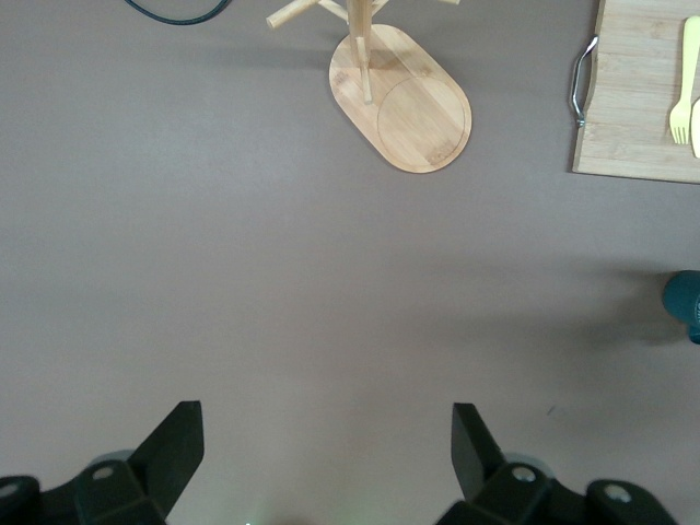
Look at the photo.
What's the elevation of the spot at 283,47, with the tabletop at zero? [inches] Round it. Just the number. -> 0
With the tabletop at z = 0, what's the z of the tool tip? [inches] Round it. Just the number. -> 18
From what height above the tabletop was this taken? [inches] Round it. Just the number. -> 24
